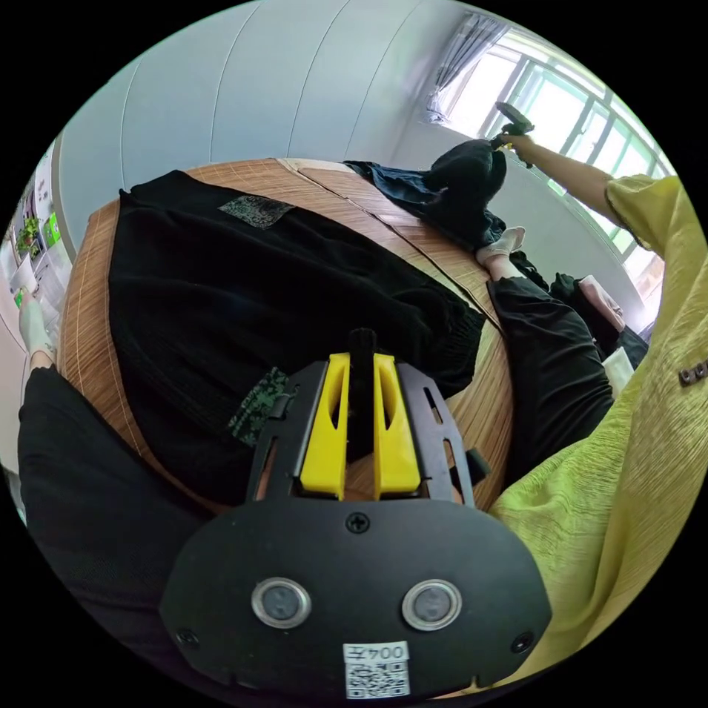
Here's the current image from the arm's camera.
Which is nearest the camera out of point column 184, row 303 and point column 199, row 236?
point column 184, row 303
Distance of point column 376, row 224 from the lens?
~32.1 in
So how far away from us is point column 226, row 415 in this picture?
~10.4 in
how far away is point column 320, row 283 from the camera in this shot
~16.0 in
